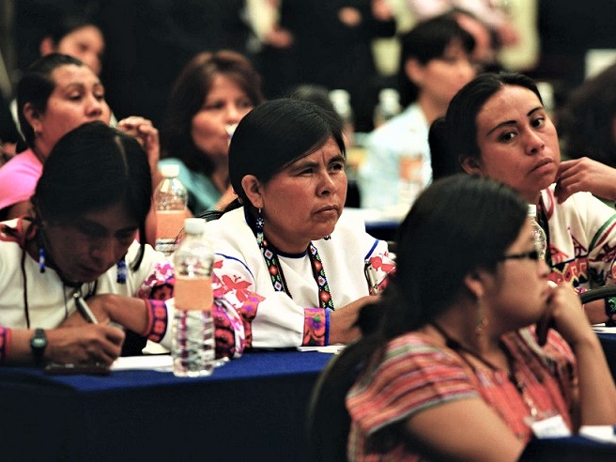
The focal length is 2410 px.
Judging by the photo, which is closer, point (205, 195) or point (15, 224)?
point (15, 224)

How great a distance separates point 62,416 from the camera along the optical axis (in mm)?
4338

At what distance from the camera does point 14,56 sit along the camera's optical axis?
49.0ft

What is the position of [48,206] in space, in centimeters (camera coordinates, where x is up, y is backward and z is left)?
(5, -495, 53)

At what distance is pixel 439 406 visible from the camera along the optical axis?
140 inches

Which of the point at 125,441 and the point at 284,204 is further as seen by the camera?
the point at 284,204

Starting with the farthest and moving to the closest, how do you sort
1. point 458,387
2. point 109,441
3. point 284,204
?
point 284,204, point 109,441, point 458,387

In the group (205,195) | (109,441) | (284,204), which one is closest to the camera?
(109,441)

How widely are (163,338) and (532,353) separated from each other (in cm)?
119

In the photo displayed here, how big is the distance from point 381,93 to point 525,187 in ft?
37.2

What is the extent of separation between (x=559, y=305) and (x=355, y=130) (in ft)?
45.1

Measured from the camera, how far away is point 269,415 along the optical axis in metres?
4.77

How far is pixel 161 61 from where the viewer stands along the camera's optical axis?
15.3 metres

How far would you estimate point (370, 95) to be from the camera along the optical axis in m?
18.0

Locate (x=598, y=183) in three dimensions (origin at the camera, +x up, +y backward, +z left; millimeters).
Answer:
(131, -6676, -803)

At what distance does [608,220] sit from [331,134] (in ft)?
4.13

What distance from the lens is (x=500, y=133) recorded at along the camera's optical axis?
6.55m

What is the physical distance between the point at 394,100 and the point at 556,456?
13.8 meters

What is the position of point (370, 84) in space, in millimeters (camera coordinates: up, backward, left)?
(1095, -17987, -465)

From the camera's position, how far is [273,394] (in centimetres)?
474

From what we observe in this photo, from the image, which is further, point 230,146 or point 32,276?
point 230,146

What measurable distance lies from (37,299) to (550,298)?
1.29 metres

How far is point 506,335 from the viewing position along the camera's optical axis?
13.7 feet
